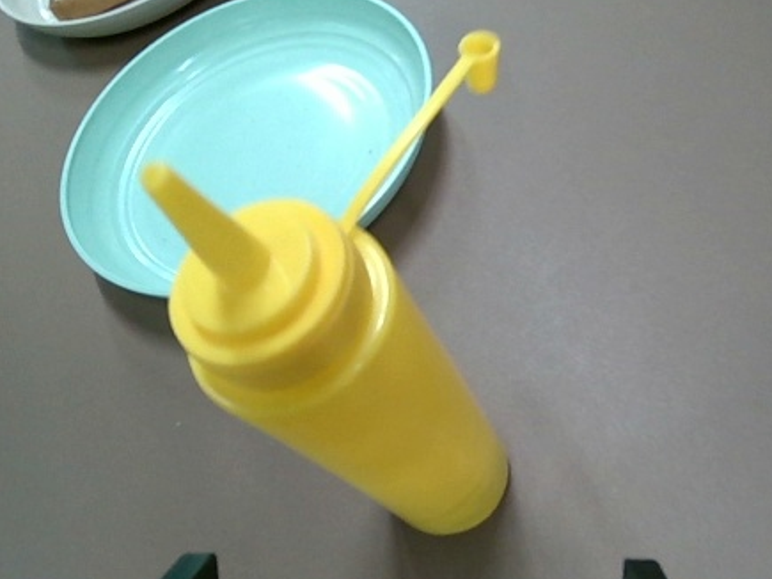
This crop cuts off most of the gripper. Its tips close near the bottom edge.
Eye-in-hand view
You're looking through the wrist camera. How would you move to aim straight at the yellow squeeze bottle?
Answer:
2 centimeters to the left / 6 centimeters up
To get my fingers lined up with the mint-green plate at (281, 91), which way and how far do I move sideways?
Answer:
9 centimeters to the left
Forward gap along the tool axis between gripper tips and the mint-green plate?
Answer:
23 centimeters
